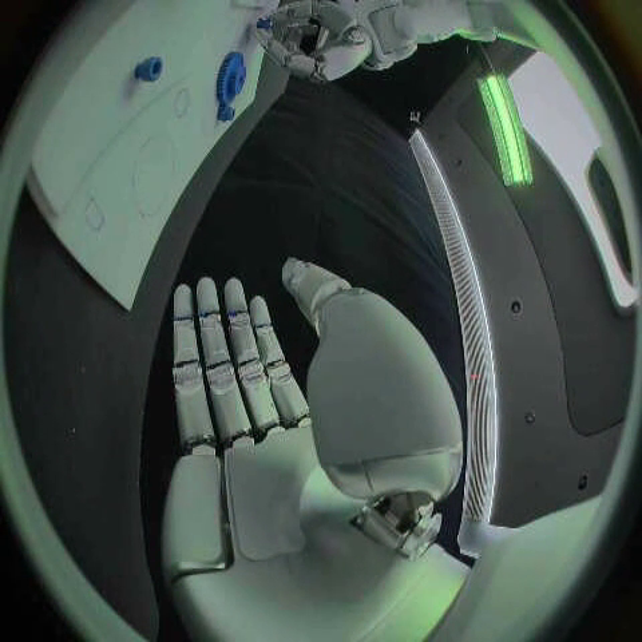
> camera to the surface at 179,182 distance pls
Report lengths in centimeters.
14.9 centimeters
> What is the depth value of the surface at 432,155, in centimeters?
181.0 centimeters
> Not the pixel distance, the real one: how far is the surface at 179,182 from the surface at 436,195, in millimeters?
2617 millimeters
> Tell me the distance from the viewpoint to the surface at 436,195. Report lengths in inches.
70.3 inches
